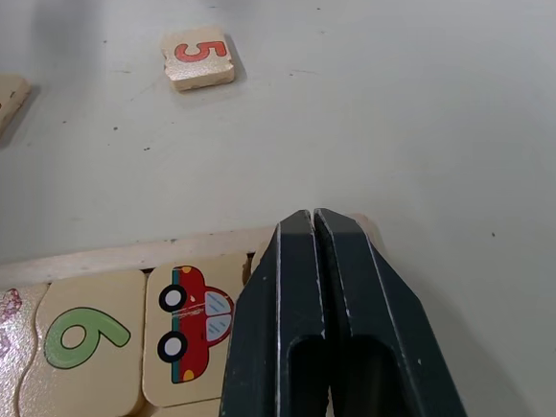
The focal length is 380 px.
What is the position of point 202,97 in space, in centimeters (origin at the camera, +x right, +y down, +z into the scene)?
(-2.9, -4.3, 14.4)

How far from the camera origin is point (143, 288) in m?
0.101

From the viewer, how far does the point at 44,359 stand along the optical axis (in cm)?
9.2

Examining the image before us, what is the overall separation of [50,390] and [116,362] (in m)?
0.016

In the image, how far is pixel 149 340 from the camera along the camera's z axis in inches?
3.64

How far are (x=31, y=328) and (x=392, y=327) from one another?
0.089 m

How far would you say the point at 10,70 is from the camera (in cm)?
15.9

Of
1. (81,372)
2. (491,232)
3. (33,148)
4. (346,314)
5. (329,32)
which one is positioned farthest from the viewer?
(329,32)

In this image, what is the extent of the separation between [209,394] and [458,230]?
81mm

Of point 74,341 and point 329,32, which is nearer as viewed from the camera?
point 74,341

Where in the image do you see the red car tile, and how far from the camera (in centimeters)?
[192, 320], 9.5 centimeters

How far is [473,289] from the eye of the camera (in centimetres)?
10.1

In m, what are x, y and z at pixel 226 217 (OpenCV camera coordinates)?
(-0.016, 0.003, 0.116)

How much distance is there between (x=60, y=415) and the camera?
85mm

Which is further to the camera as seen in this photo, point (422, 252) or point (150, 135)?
point (150, 135)

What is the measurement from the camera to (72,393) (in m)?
0.087

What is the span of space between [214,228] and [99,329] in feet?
0.132

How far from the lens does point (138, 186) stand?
0.124m
